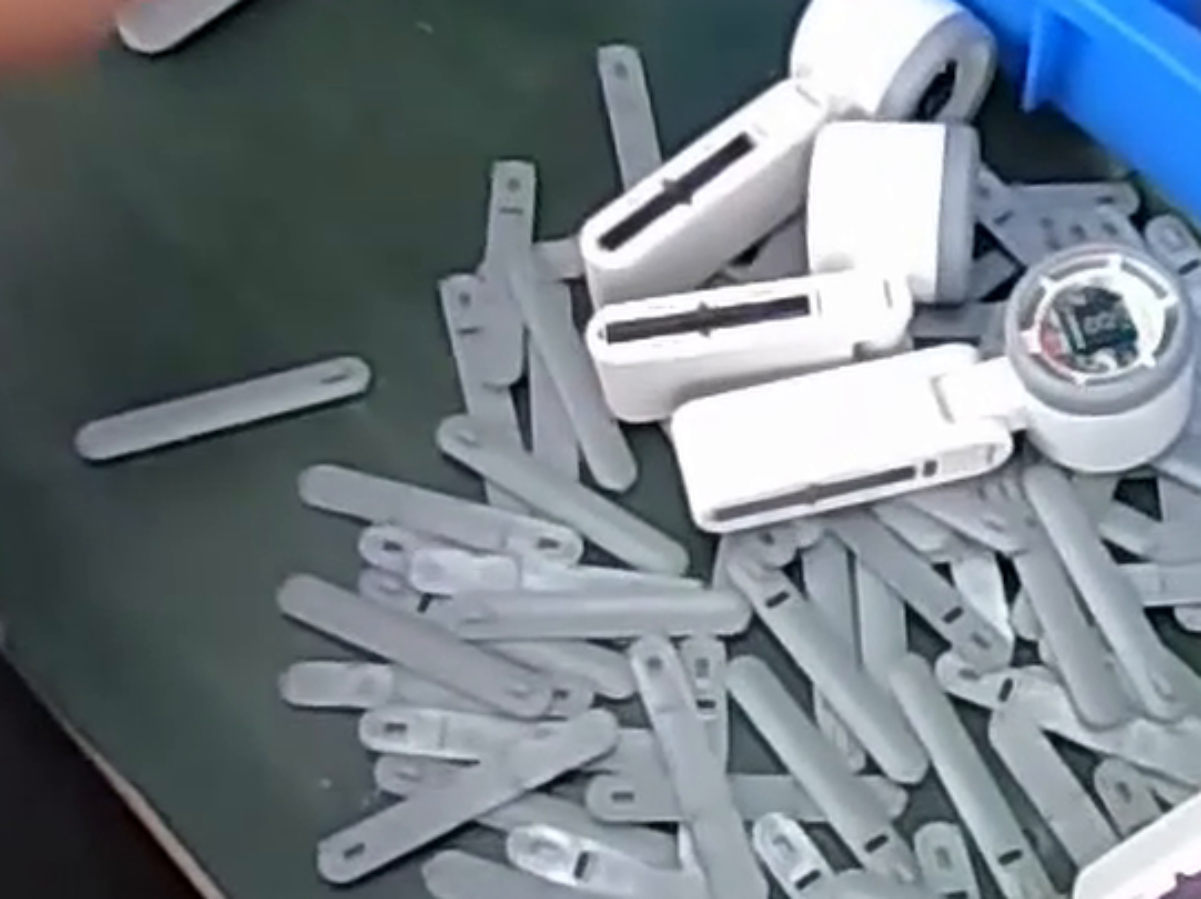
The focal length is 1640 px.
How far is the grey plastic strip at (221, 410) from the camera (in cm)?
55.6
